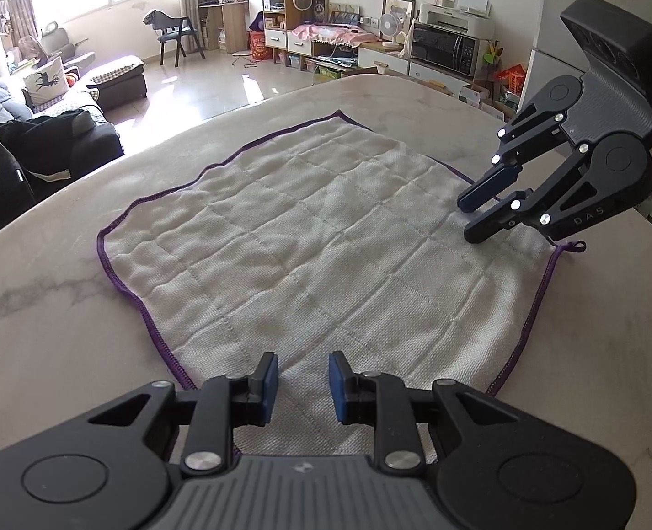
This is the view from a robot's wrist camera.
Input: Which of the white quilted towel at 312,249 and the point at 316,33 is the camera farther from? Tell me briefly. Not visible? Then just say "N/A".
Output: My answer is the point at 316,33.
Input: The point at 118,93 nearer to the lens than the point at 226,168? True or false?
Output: False
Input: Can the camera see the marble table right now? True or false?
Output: True
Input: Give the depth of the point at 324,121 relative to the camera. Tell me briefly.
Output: I'd estimate 0.358 m.
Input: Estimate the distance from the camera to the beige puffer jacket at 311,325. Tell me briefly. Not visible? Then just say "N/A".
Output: N/A
